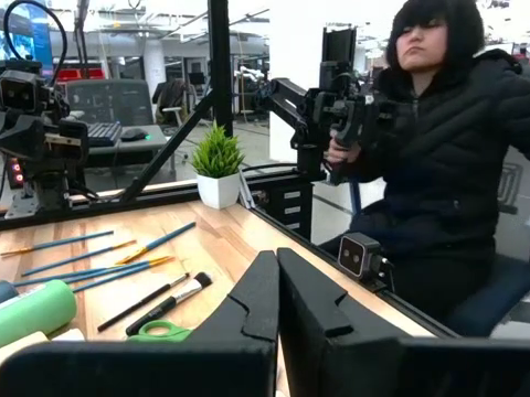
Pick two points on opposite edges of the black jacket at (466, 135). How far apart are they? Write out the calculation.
True size ≈ 35.7 cm
Edges: (462, 69), (475, 248)
Size in pixels = √((475 − 462)² + (248 − 69)²) = 179 px
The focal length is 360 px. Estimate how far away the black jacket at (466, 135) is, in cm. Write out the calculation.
Depth = focal length × true size ÷ size in pixels = 360 × 35.7 ÷ 179 = 71.8 cm
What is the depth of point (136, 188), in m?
0.748
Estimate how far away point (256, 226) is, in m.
0.644
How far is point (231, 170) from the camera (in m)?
0.723
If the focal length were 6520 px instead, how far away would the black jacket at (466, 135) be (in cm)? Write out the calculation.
Depth = focal length × true size ÷ size in pixels = 6520 × 35.7 ÷ 179 = 1300.4 cm
